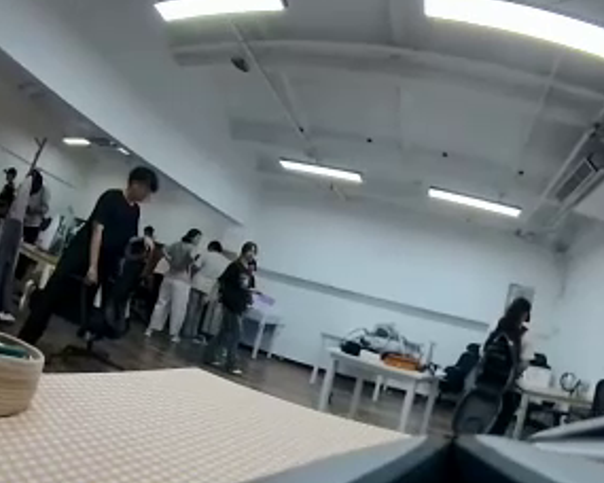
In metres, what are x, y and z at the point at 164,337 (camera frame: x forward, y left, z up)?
(4.878, 2.094, -1.350)

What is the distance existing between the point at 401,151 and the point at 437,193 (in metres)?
0.886

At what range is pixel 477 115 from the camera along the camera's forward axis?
295.2 cm

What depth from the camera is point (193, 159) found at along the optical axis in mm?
4744

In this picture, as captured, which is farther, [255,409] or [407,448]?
[255,409]

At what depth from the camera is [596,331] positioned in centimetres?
250.0

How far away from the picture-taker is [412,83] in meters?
2.821

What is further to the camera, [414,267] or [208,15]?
[414,267]

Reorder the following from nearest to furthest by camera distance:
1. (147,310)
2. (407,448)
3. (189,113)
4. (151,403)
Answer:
(407,448)
(151,403)
(189,113)
(147,310)

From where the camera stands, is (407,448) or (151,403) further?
(151,403)

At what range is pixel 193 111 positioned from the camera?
4502 millimetres

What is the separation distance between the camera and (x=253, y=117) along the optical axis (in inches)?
192.75

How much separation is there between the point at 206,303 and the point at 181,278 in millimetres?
1081

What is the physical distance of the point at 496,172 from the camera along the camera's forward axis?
362.8 cm

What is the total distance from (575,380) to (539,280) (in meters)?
2.031

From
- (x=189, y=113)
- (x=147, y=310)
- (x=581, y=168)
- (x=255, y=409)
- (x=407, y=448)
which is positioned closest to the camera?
(x=407, y=448)

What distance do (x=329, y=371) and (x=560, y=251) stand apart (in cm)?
428.9

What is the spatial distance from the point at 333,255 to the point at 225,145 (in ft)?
7.954

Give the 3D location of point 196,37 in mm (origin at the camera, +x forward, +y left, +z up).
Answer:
(3738, 1392, 2361)

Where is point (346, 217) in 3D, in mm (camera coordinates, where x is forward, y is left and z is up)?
(5495, -729, 419)

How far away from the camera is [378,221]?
17.291 ft

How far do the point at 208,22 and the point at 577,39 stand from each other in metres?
3.604

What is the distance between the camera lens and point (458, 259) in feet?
15.142
